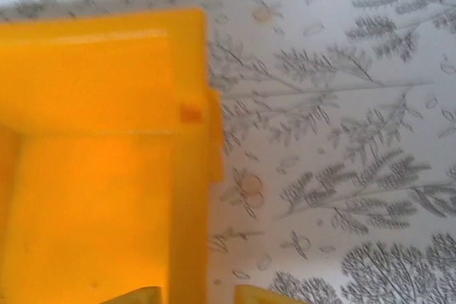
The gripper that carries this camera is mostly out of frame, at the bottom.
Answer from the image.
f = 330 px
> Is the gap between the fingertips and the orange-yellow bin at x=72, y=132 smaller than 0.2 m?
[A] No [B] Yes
[B]
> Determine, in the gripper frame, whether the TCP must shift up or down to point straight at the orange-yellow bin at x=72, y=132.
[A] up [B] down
[A]
